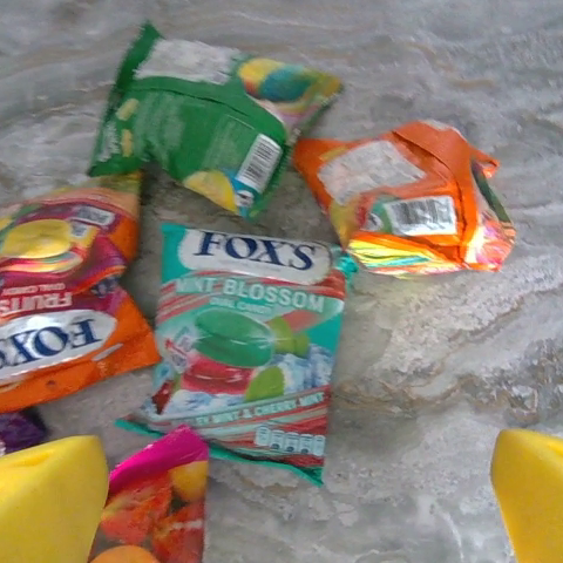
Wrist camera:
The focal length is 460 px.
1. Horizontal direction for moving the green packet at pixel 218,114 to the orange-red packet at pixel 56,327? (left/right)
left
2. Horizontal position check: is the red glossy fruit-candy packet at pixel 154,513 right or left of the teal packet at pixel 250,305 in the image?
left
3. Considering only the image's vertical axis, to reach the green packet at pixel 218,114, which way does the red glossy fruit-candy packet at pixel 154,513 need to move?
up
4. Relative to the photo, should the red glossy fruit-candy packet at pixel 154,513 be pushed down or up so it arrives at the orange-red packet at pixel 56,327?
up
